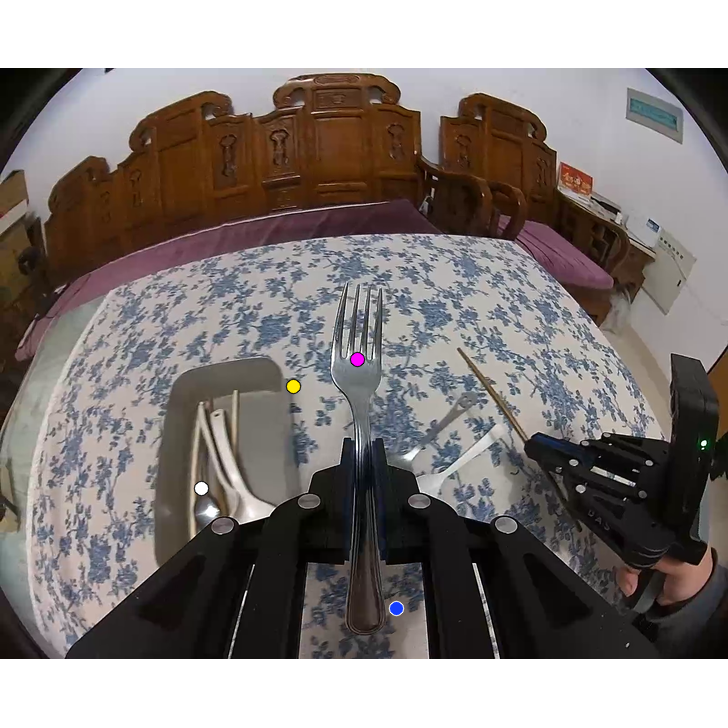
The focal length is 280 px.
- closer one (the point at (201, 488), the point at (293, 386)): The point at (201, 488).
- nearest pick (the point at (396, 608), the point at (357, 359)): The point at (357, 359).
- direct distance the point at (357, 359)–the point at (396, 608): 203 mm.
